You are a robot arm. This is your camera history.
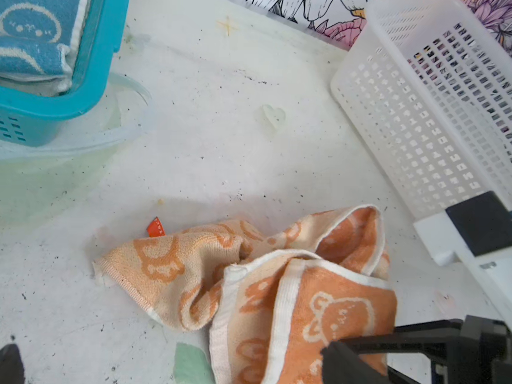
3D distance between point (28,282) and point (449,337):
28.2 cm
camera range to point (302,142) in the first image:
41.3 cm
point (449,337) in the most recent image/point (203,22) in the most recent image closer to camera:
point (449,337) in the most recent image
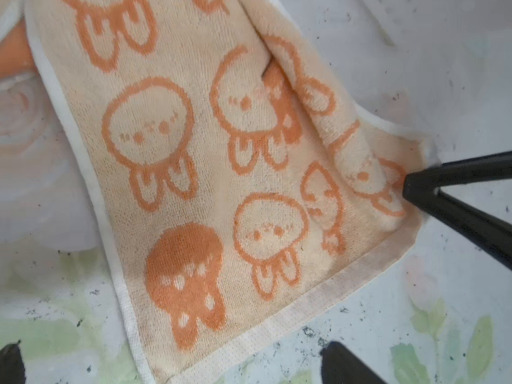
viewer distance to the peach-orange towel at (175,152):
16.7 cm
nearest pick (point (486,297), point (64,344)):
point (64,344)
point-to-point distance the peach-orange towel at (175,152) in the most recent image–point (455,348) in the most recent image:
27.5 cm
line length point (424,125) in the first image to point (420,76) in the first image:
24.2 cm
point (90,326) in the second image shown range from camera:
14.2 cm
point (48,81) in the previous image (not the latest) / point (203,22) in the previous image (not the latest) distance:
24.4 cm
